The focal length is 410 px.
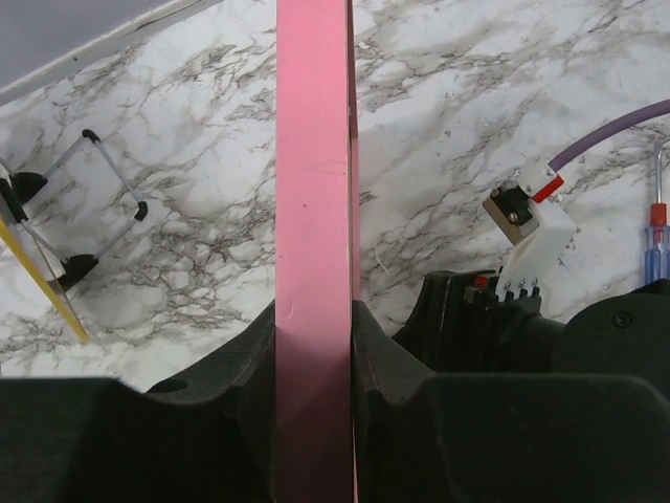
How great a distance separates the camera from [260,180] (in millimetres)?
494

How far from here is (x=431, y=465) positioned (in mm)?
38

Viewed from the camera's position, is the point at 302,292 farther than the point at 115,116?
No

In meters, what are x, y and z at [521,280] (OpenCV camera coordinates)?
(0.116, 0.015, 0.258)

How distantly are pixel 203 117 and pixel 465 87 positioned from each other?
32.2 centimetres

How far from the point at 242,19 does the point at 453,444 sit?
1.997 feet

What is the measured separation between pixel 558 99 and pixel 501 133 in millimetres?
67

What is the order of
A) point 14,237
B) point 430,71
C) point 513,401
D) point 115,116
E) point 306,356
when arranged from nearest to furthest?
point 513,401, point 306,356, point 14,237, point 430,71, point 115,116

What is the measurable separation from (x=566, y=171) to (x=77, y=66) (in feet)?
2.165

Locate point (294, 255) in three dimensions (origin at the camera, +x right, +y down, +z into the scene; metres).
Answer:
(-0.012, 0.000, 0.114)

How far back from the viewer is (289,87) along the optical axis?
0.117 m

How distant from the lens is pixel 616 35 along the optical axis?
421mm

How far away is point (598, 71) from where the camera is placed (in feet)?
1.380

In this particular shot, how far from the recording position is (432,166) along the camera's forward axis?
1.468ft

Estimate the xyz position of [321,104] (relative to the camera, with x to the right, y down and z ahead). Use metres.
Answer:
(-0.005, -0.044, 0.117)

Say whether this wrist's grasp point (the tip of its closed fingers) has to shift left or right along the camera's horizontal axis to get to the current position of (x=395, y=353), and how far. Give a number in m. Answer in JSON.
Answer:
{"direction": "right", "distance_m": 0.020}

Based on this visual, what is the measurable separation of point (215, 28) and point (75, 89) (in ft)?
0.741

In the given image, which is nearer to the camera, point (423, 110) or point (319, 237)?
point (319, 237)

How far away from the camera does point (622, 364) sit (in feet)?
0.479

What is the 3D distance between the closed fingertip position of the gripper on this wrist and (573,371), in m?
0.099

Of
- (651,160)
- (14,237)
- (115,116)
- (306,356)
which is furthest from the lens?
(115,116)

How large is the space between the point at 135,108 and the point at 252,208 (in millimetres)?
232

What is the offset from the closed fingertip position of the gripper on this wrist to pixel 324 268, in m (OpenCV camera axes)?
(0.003, -0.015, -0.036)

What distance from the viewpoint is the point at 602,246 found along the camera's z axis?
40.0 centimetres

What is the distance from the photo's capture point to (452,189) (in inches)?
17.32

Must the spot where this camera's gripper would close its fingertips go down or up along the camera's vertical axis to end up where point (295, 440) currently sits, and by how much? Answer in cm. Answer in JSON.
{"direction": "down", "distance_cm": 3.1}

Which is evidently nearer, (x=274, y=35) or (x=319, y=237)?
(x=319, y=237)
